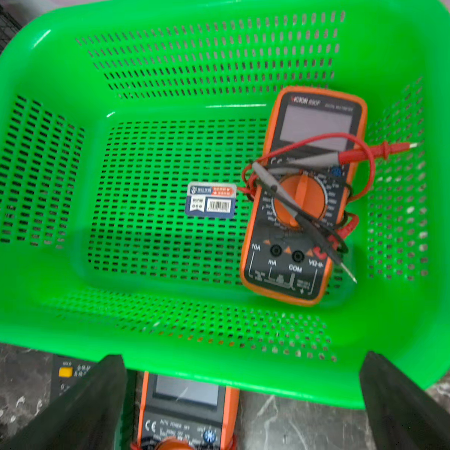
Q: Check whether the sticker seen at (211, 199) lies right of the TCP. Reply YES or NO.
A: NO
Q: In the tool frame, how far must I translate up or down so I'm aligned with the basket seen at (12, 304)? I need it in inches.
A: 2.3 inches down
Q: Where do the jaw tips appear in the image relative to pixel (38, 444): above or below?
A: above
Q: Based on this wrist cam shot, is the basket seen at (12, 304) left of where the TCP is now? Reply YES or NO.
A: YES
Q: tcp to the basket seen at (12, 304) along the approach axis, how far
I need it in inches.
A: about 3.7 inches
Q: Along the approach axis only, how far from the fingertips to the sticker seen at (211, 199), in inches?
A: about 7.4 inches
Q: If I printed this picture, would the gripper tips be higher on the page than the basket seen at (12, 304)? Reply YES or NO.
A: NO
